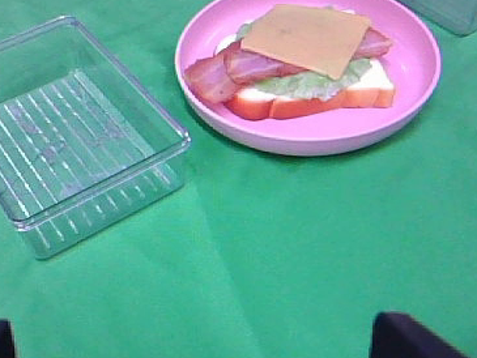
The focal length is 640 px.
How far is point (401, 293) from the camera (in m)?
0.410
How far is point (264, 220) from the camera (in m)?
0.454
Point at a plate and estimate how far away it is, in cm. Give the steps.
Location: (341, 130)
Opposite edges: (175, 66), (439, 66)
Span in the image = 439 - 175 = 264 px
Physical span: about 20.8 cm
Distance = focal length * physical span / span in the image = 640 * 20.8 / 264 = 50.4 cm
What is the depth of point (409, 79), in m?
0.522
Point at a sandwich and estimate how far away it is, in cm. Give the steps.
Location: (303, 60)
Opposite edges: (189, 67), (383, 55)
Span in the image = sqrt((383 - 189)^2 + (67 - 55)^2) = 194 px
Physical span: about 15.7 cm
Distance = focal length * physical span / span in the image = 640 * 15.7 / 194 = 51.8 cm
